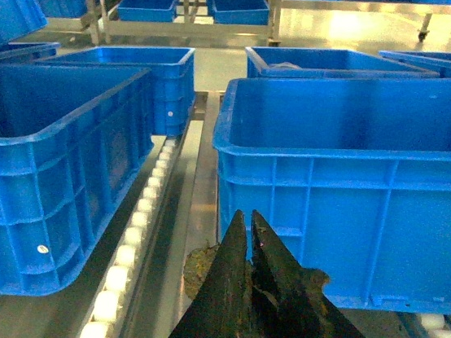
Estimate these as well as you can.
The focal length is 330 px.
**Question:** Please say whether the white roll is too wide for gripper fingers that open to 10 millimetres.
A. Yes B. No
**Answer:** A. Yes

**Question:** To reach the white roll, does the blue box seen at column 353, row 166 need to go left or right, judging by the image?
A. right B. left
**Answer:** B. left

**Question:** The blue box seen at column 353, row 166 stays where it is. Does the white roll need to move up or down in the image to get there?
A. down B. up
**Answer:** B. up

